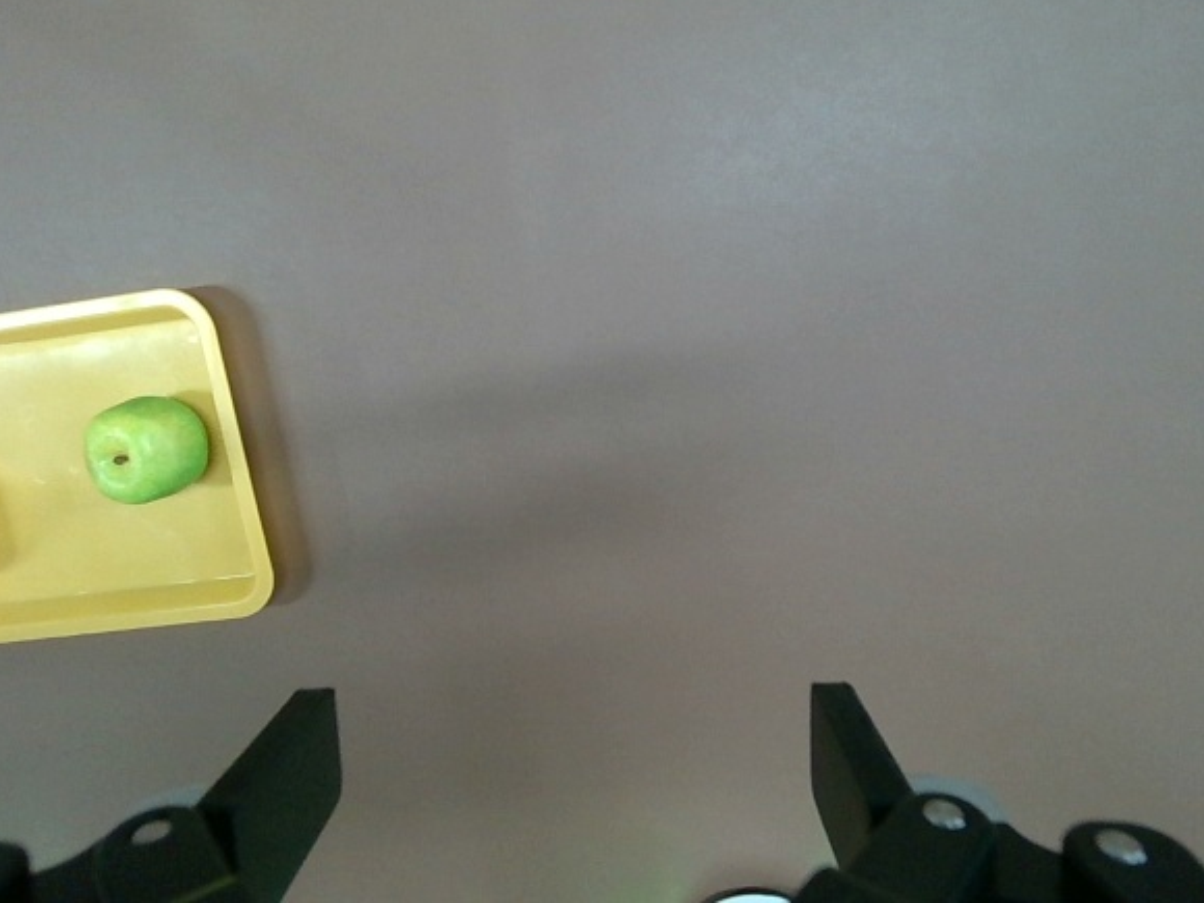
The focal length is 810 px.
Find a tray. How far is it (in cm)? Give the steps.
Position in the image: (79, 561)
Edge pixels: (82, 302), (118, 631)
Size in pixels = √((118 − 82)² + (631 − 302)²) = 331 px
Actual size ≈ 26.2 cm
Depth = focal length × actual size ÷ size in pixels = 810 × 26.2 ÷ 331 = 64.1 cm
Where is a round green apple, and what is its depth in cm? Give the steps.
Position in the image: (146, 447)
Edge pixels: (131, 401), (162, 496)
Size in pixels = √((162 − 131)² + (496 − 401)²) = 100 px
Actual size ≈ 7.3 cm
Depth = focal length × actual size ÷ size in pixels = 810 × 7.3 ÷ 100 = 59.1 cm
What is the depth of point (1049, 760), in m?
0.637
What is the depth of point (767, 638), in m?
0.636
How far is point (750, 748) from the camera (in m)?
0.657
